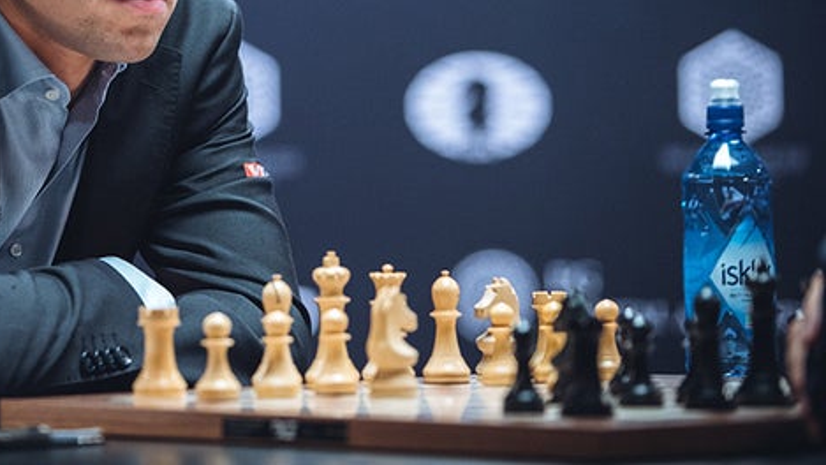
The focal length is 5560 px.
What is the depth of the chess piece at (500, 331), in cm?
330.5
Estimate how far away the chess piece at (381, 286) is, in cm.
327.7
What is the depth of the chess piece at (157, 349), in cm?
317.5
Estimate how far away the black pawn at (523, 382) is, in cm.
307.1
